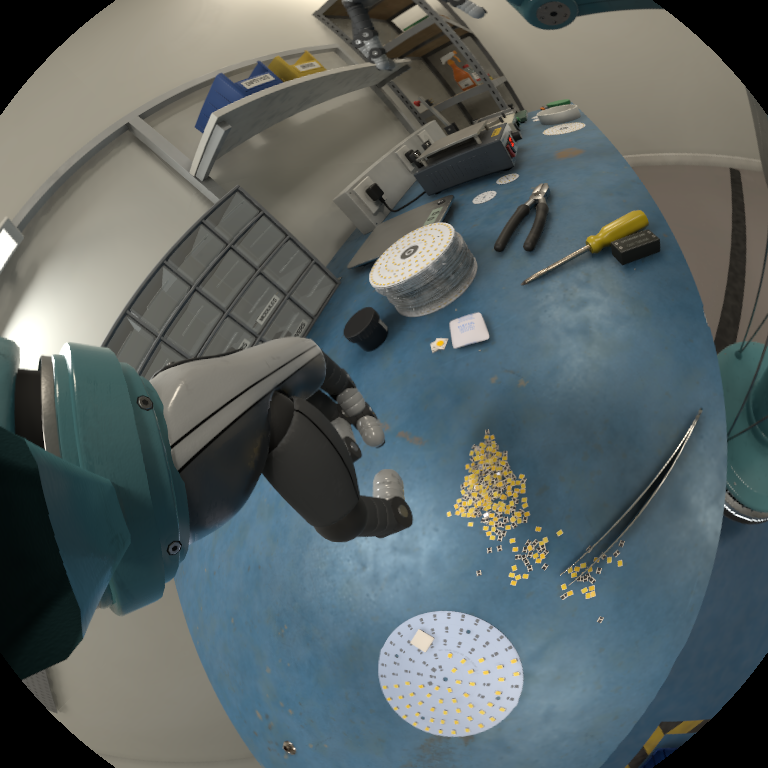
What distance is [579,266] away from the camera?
8.44 inches

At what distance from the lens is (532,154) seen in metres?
0.40

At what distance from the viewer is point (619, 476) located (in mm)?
122

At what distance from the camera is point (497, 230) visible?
328 mm

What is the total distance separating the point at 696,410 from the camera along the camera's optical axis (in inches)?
3.90

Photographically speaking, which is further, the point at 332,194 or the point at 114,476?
the point at 332,194

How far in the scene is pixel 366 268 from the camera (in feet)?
1.71

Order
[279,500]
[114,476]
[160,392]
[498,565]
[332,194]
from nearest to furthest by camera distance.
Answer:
1. [114,476]
2. [160,392]
3. [498,565]
4. [279,500]
5. [332,194]

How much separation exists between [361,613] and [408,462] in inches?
5.31

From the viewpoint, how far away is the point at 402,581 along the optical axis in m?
0.17

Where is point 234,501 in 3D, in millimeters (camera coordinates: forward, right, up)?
(60, -38, -30)

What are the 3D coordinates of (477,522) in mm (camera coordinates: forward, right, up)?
(167, 63, -93)

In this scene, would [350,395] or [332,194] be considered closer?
[350,395]

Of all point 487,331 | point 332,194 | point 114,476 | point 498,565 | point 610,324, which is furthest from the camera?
point 332,194

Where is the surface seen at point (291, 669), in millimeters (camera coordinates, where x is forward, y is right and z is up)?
(161, -89, -276)

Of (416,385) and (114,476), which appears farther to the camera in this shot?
(416,385)

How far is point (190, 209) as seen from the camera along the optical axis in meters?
0.45

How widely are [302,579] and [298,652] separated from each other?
0.08 m

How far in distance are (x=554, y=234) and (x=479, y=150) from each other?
12.51 inches

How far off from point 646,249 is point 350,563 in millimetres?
390

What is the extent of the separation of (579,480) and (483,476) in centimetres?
6.8

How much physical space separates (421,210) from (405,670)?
2.160 feet

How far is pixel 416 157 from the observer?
49.8 centimetres
